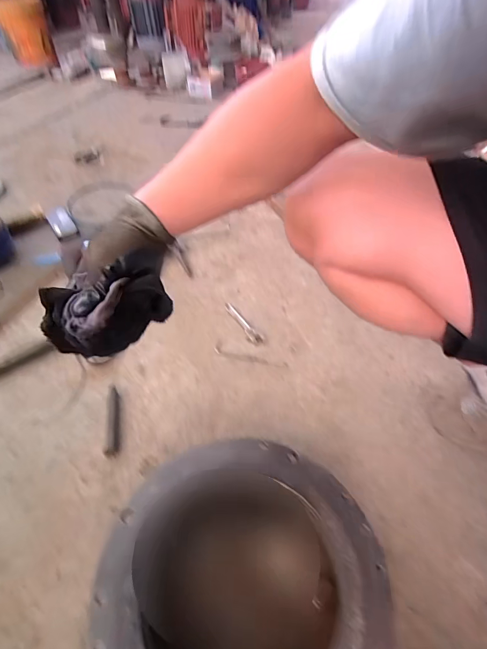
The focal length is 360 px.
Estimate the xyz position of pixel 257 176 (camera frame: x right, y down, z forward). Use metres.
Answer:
(0.015, -0.157, 0.379)

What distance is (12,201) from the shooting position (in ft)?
4.251

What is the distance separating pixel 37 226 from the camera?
3.633ft

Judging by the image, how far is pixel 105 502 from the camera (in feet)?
1.921

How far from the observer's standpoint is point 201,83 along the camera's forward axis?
1919mm

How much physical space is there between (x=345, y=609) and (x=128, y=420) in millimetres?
455

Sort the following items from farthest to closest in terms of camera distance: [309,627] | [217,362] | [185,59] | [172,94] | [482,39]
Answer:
1. [185,59]
2. [172,94]
3. [217,362]
4. [309,627]
5. [482,39]

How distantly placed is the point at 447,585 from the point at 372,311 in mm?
404

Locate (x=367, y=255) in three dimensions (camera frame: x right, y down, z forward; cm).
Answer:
(15.3, -8.5, 44.2)

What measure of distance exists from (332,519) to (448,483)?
0.261m

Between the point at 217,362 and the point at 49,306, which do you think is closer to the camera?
the point at 49,306

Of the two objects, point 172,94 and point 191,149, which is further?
point 172,94

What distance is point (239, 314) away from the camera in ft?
2.837

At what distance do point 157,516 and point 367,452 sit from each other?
0.378 metres

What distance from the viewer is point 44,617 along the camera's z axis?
49.0 cm

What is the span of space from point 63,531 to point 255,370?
428mm

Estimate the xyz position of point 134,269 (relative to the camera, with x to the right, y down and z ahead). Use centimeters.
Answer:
(-12.8, -6.5, 42.1)

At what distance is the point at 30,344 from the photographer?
798 mm

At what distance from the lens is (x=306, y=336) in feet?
2.721

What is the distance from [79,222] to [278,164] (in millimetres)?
947

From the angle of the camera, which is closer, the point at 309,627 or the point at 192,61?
the point at 309,627

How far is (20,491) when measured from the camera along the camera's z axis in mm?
592

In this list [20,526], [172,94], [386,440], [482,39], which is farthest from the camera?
[172,94]
